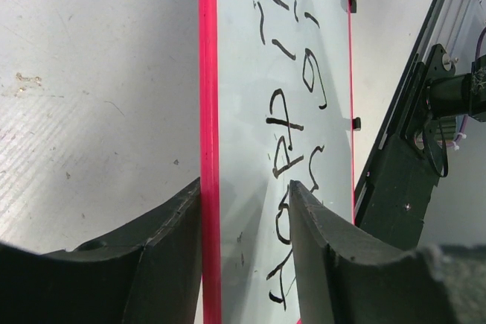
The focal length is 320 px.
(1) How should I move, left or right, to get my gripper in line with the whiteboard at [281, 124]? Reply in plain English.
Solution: To reach the whiteboard at [281, 124], the hand has to go right.
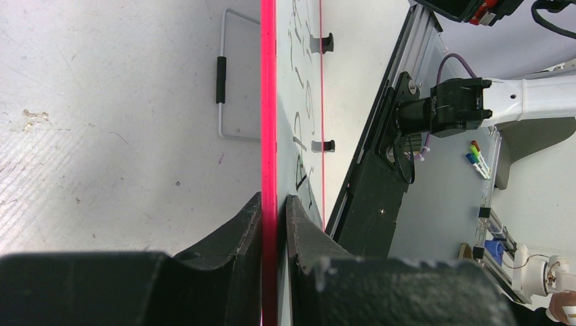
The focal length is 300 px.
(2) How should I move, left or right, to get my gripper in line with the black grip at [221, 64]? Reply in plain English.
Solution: To reach the black grip at [221, 64], the hand has to go left.
